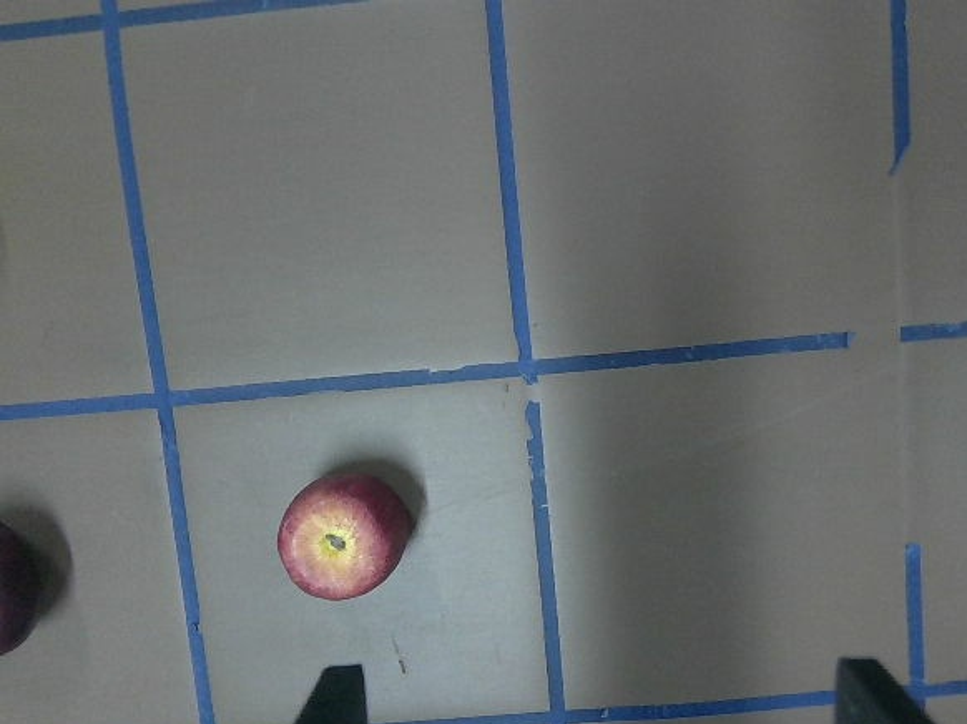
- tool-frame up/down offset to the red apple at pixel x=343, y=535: Down by 5.3 cm.
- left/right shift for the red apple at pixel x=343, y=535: Left by 12.7 cm.
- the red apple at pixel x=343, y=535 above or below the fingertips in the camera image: Above.
